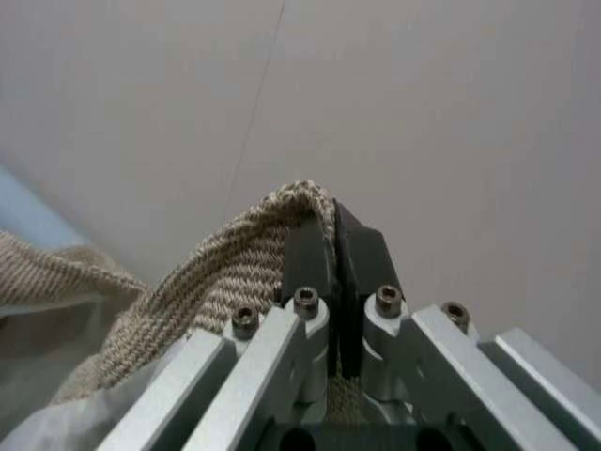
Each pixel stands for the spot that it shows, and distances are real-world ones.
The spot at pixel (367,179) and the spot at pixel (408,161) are 0.074 m apart.
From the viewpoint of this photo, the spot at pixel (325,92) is 0.574 m away.
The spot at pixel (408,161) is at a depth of 0.527 m.
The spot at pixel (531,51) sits 0.461 m from the camera.
